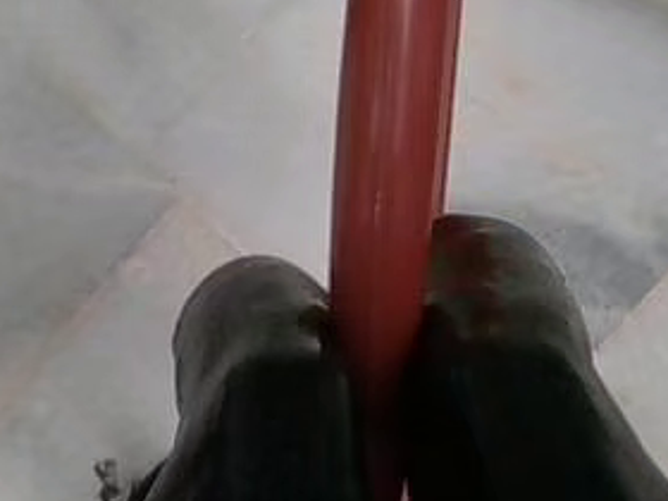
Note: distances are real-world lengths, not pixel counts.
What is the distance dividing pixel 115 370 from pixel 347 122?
0.56 metres

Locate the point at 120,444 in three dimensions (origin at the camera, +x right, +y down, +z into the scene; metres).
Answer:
(-0.140, 0.127, 0.612)

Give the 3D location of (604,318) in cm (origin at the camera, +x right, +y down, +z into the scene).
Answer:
(17.9, 4.5, 65.4)

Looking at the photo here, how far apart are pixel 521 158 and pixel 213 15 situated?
226mm

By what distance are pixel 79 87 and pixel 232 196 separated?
0.13 meters

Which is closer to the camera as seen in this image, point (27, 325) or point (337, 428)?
point (337, 428)

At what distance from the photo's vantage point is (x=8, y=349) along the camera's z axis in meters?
0.61

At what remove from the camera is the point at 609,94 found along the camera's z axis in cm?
65.7

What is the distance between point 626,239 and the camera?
657mm

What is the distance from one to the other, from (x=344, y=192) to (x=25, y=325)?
22.40 inches

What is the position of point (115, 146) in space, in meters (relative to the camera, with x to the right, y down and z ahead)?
(-0.145, -0.070, 0.620)

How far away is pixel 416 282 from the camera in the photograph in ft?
0.26

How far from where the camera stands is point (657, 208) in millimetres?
661

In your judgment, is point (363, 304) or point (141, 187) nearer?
point (363, 304)

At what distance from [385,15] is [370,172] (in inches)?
0.50

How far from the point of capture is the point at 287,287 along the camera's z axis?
8.4cm

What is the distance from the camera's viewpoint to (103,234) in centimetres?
61.7

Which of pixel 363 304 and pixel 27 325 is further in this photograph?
pixel 27 325

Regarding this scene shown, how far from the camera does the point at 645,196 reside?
0.66 meters

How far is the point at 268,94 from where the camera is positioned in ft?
2.07
